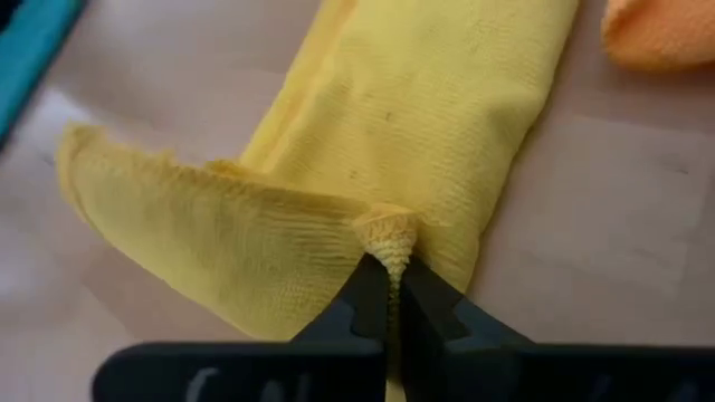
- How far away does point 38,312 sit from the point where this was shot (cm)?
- Approx. 22 centimetres
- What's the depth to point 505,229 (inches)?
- Approx. 4 inches
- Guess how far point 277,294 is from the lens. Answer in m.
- Approx. 0.12 metres
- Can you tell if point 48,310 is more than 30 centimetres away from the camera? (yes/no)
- No
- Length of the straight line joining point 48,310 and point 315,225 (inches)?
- Approx. 8 inches
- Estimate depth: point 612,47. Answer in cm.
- Approx. 11 centimetres
